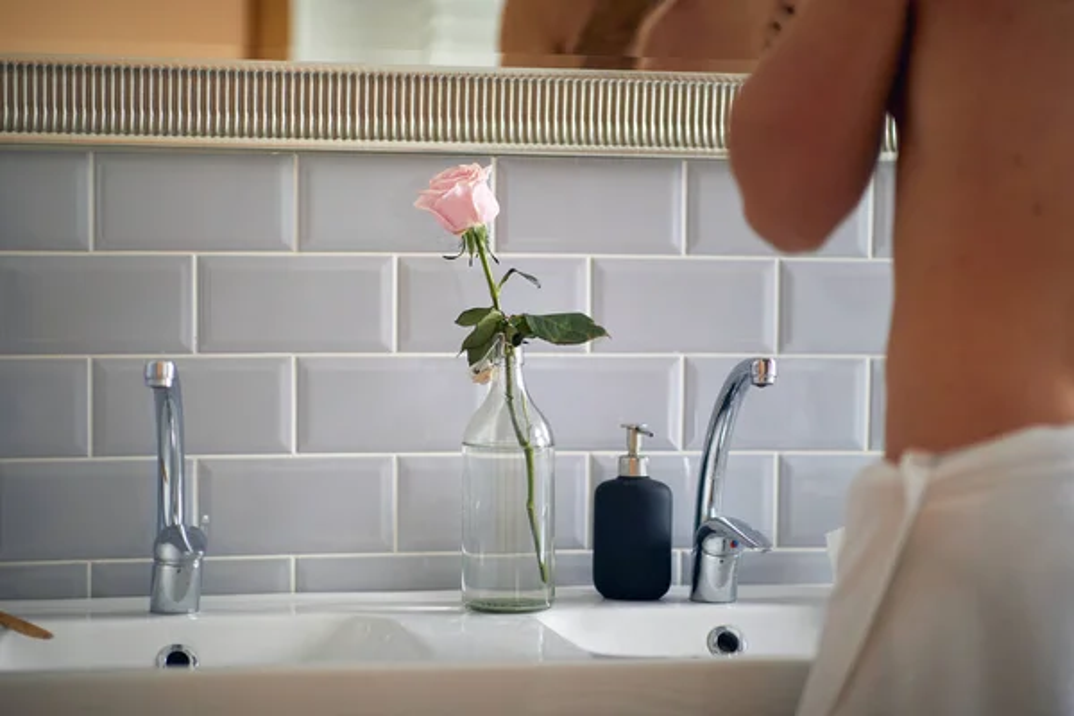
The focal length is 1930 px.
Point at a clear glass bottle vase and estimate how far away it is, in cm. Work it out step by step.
Pixel: (507, 498)
Edge pixels: (507, 611), (509, 346)
Span in the image = √((509 − 507)² + (611 − 346)²) = 265 px
Actual span ≈ 25.1 cm
Distance from the camera = focal length × actual span / span in the image = 1930 × 25.1 / 265 = 182.8 cm
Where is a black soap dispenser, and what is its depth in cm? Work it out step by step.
Pixel: (632, 528)
Edge pixels: (630, 600), (634, 425)
Span in the image = √((634 − 630)² + (600 − 425)²) = 175 px
Actual span ≈ 16.9 cm
Distance from the camera = focal length × actual span / span in the image = 1930 × 16.9 / 175 = 186.4 cm
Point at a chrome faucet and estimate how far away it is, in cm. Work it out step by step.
Pixel: (170, 503)
Edge pixels: (163, 360), (179, 613)
Span in the image = √((179 − 163)² + (613 − 360)²) = 254 px
Actual span ≈ 23.5 cm
Distance from the camera = focal length × actual span / span in the image = 1930 × 23.5 / 254 = 178.6 cm
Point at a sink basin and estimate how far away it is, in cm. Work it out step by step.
Pixel: (693, 627)
Edge pixels: (543, 623), (818, 627)
Span in the image = √((818 − 543)² + (627 − 623)²) = 275 px
Actual span ≈ 26.2 cm
Distance from the camera = focal length × actual span / span in the image = 1930 × 26.2 / 275 = 183.9 cm
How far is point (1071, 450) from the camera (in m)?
1.312
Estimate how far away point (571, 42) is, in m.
1.903
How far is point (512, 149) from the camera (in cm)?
191.5
